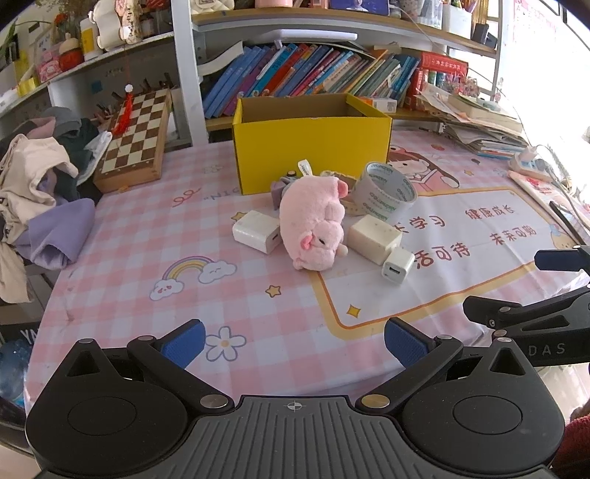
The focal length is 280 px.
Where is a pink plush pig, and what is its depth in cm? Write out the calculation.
Pixel: (310, 212)
Opposite edges: (313, 175), (313, 270)
Span in the image = 270 - 175 = 95 px
True span ≈ 10.4 cm
Distance = focal length · true span / span in the image = 280 · 10.4 / 95 = 30.7 cm
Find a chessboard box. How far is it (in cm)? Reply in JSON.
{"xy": [146, 170], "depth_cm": 45.3}
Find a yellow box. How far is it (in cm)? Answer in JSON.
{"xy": [335, 132], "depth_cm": 36.9}
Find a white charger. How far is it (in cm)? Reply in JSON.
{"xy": [257, 230], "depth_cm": 31.5}
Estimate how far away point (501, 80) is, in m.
0.585
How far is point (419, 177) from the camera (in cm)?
47.0
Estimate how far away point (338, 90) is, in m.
0.670
